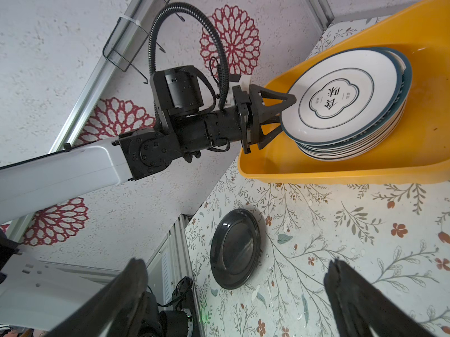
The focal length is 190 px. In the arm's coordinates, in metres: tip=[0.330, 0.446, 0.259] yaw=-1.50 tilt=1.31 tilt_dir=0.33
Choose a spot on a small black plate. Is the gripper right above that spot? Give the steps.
Small black plate: at (235, 243)
Going straight down, the gripper lands at: (378, 310)
Gap right in the picture ≈ -0.223 m
Gap up in the picture ≈ 0.129 m
Picture right, in the arm's axes = (cos(yaw), sin(yaw)) = (cos(-1.50), sin(-1.50)) = (0.071, -0.997)
Picture up, in the arm's axes = (-sin(yaw), cos(yaw)) = (0.997, 0.071)
Move = gap right × picture right + gap up × picture up = -0.223 × (0.071, -0.997) + 0.129 × (0.997, 0.071) = (0.113, 0.231) m
Goal = tip + move = (0.330, 0.446) + (0.113, 0.231) = (0.443, 0.677) m
Length of the move = √(0.113² + 0.231²) = 0.257 m
Lined up (within 0.02 m)? 0.257 ≥ 0.02, so no
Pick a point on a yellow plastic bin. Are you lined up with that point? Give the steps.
Yellow plastic bin: at (445, 129)
Going straight down, the gripper lands at: (378, 310)
Gap right in the picture ≈ 0.157 m
Gap up in the picture ≈ 0.161 m
Picture right, in the arm's axes = (cos(yaw), sin(yaw)) = (cos(-1.50), sin(-1.50)) = (0.071, -0.997)
Picture up, in the arm's axes = (-sin(yaw), cos(yaw)) = (0.997, 0.071)
Move = gap right × picture right + gap up × picture up = 0.157 × (0.071, -0.997) + 0.161 × (0.997, 0.071) = (0.172, -0.145) m
Goal = tip + move = (0.330, 0.446) + (0.172, -0.145) = (0.502, 0.301) m
Length of the move = √(0.172² + (-0.145)²) = 0.225 m
Lined up (within 0.02 m)? 0.225 ≥ 0.02, so no
